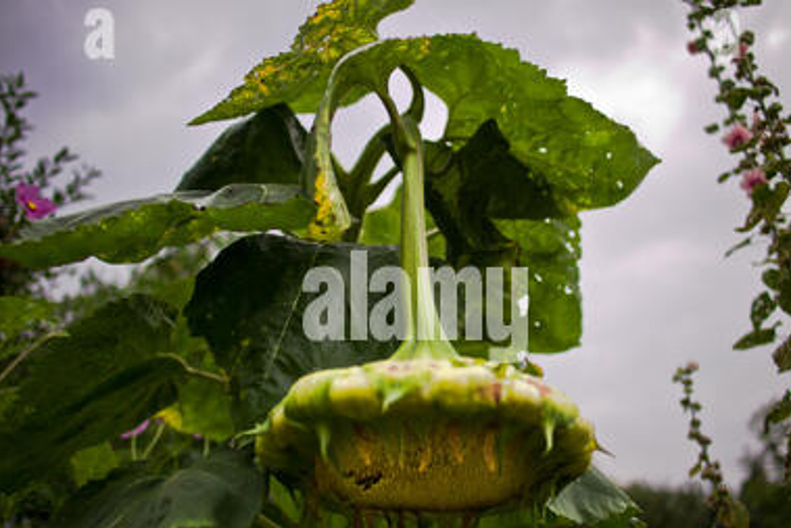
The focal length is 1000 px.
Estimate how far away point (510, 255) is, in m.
0.776
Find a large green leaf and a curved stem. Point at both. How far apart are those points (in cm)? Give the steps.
Large green leaf: at (508, 103), depth ≈ 77.0 cm
Curved stem: at (416, 247), depth ≈ 62.6 cm
Gap in the image plane ≈ 14.1 cm
Depth gap = 77.0 - 62.6 = 14.4 cm
Straight-line distance = √(gap in the image plane² + depth gap²) = √(14.1² + 14.4²) = 20.2 cm
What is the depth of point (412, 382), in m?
0.474
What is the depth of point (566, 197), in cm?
77.5
